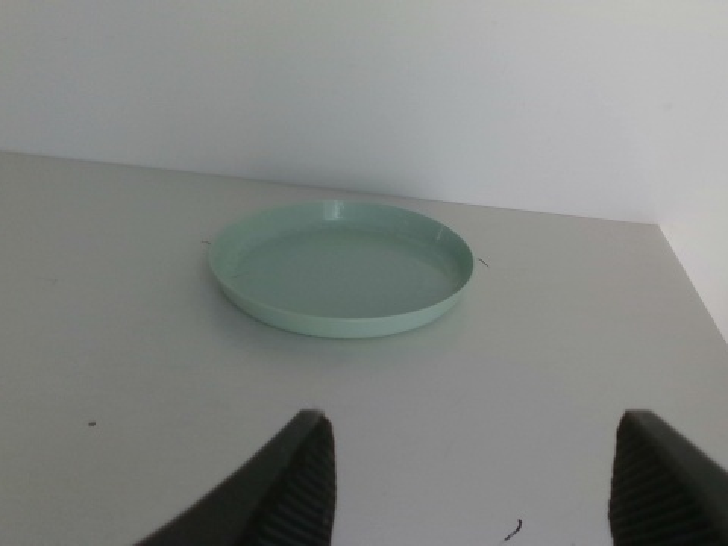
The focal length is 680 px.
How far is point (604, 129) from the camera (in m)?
0.611
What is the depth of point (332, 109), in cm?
61.3
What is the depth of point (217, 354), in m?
0.398
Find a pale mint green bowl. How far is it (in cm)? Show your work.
Location: (337, 267)
Opposite edges: (211, 269), (472, 269)
Size in pixels = 472 - 211 = 261 px
Real size ≈ 17.9 cm
Depth = focal length · real size / size in pixels = 680 · 17.9 / 261 = 46.6 cm
